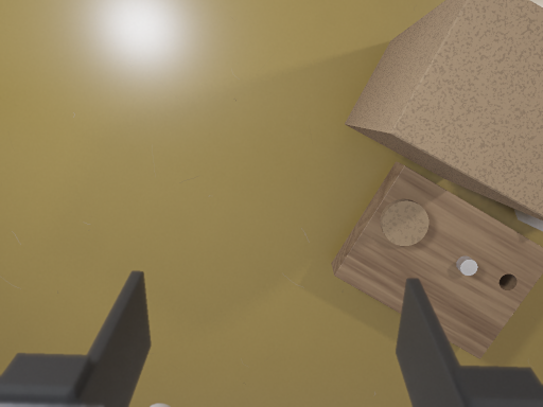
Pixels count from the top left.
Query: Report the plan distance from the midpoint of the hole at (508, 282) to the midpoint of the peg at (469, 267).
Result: 4.4 centimetres
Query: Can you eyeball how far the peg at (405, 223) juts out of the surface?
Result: 1.1 centimetres
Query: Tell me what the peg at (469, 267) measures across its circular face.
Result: 1.5 centimetres
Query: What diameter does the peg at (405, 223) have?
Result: 4.1 centimetres
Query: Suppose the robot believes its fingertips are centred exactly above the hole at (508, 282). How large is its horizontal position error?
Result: 22.8 centimetres
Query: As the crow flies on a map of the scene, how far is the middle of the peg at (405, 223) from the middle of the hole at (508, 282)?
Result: 11.4 centimetres
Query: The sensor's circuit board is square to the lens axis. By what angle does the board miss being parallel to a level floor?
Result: 11 degrees
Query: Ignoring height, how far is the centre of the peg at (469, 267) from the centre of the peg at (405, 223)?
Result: 7.0 centimetres
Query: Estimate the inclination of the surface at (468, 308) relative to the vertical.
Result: 90 degrees
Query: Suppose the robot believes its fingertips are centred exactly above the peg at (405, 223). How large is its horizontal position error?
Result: 11.5 centimetres
